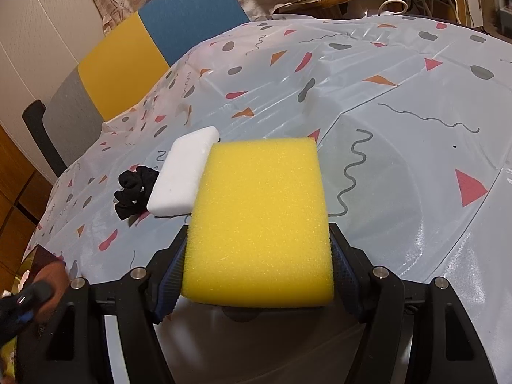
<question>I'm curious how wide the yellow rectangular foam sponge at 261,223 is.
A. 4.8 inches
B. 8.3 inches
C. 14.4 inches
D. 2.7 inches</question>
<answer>D.</answer>
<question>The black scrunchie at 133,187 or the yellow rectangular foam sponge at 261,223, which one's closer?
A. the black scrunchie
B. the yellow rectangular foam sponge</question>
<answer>B.</answer>
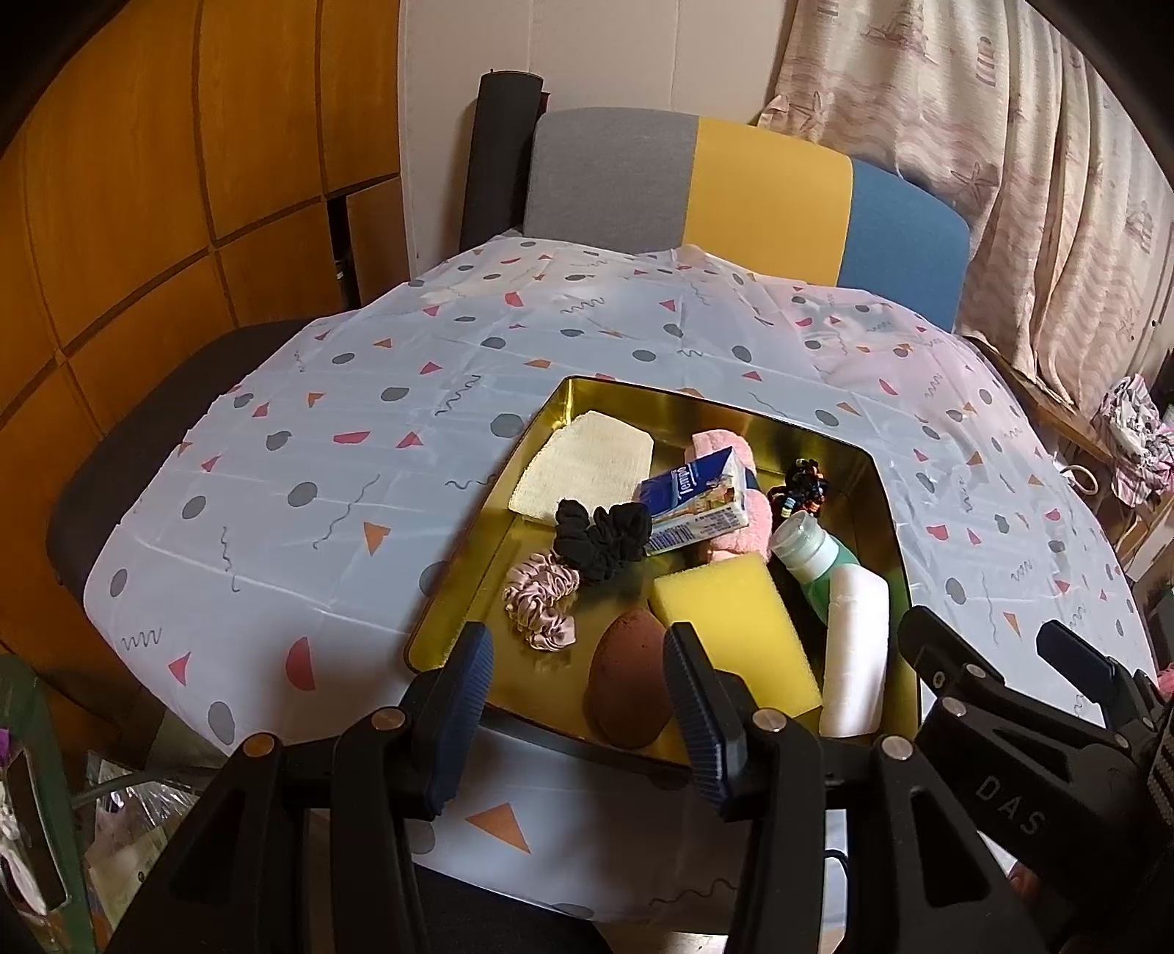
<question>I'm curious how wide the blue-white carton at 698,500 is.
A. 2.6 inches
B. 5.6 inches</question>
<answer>A.</answer>
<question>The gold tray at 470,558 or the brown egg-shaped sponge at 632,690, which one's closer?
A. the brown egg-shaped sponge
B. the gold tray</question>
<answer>A.</answer>
